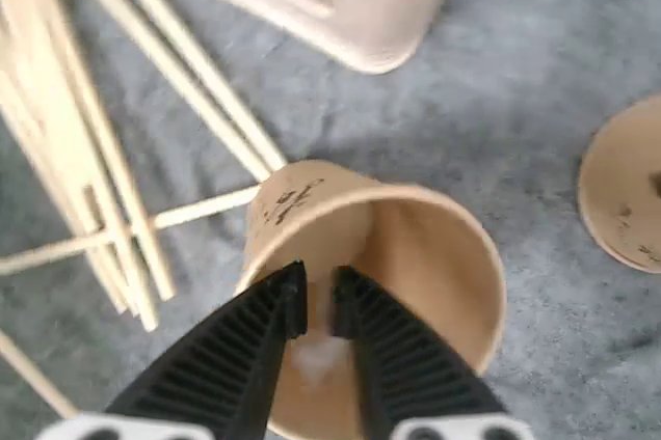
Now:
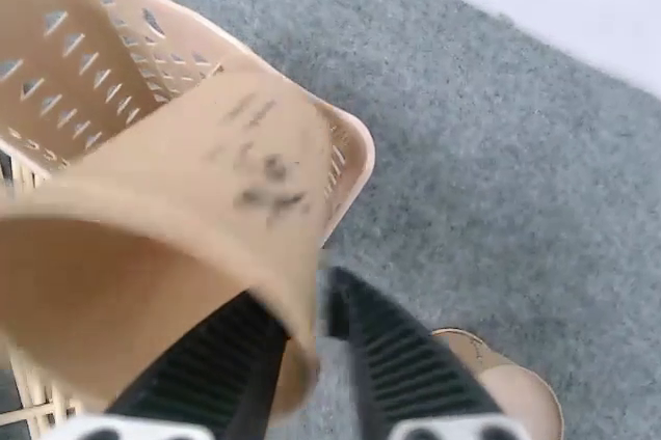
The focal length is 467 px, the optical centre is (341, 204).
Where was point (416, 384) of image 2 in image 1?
on the gripper
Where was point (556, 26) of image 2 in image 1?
out of view
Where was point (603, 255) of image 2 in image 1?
out of view
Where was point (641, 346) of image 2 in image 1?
out of view
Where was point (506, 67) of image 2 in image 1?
out of view
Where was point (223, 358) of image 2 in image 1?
on the gripper
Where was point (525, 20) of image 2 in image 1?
out of view
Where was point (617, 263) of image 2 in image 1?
out of view
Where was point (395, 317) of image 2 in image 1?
on the gripper
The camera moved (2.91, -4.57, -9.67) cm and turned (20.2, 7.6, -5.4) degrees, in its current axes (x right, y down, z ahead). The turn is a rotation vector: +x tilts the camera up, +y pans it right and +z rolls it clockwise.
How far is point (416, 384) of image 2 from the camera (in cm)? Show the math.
Match in image 1: it moves with the camera, so can't triangulate
Estimated depth ≈ 9.0 cm
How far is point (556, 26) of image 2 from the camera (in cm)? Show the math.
Match in image 1: out of view, so can't triangulate
Estimated depth ≈ 37.9 cm
